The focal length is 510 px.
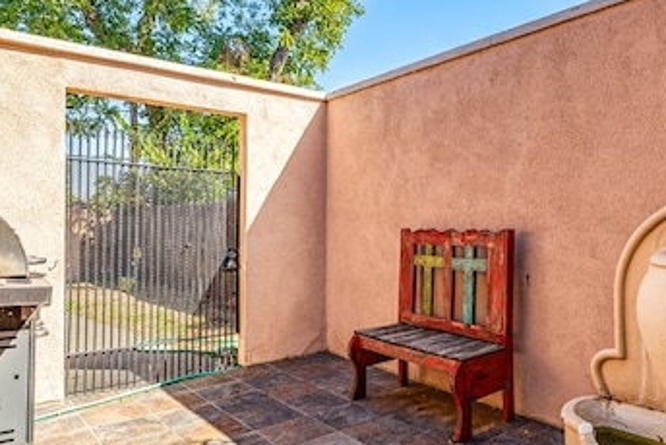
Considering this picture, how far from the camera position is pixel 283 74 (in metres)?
11.5

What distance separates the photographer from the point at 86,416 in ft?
13.4

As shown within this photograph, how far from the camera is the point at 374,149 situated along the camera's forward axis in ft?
16.2

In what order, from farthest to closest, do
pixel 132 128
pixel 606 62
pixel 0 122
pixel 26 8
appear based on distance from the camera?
pixel 26 8, pixel 132 128, pixel 0 122, pixel 606 62

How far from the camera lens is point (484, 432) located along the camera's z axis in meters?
3.28

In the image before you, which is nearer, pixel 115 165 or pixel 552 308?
pixel 552 308

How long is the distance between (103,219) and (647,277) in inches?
163

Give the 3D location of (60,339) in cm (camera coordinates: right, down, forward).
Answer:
(-195, 87, 425)

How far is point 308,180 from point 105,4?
796cm

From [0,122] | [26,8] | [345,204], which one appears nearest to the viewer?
[0,122]

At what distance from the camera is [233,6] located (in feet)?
38.0

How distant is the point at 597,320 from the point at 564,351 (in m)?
0.34

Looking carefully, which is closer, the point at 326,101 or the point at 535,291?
the point at 535,291

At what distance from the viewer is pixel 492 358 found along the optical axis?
3292 millimetres

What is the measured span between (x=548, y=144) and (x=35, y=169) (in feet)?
12.1

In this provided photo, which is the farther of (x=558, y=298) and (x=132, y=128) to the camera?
(x=132, y=128)

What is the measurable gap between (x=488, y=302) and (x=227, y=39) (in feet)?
32.2

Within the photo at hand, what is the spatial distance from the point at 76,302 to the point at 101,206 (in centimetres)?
80

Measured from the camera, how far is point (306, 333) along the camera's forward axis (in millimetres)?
5512

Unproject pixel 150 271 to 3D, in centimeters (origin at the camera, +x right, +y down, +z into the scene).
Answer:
(-153, 43, 486)

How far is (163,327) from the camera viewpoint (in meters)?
5.06

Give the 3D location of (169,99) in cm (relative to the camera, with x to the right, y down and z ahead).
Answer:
(-132, -105, 467)

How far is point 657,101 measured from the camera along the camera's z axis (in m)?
2.67
